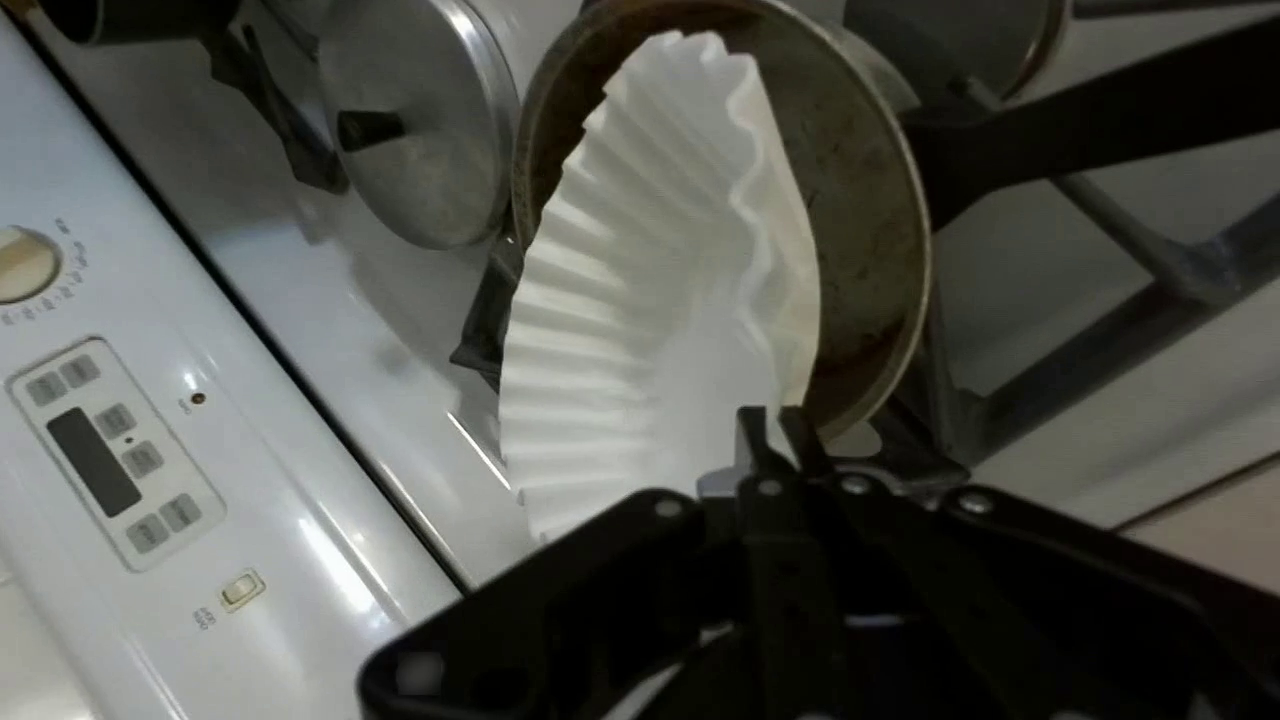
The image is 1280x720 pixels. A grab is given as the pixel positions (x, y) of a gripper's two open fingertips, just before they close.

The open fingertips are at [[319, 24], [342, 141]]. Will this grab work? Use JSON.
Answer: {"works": false, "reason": "misses"}

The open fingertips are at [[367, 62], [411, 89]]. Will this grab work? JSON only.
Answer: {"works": false, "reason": "misses"}

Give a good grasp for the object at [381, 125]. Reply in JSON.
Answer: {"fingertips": [[373, 63], [400, 180]]}

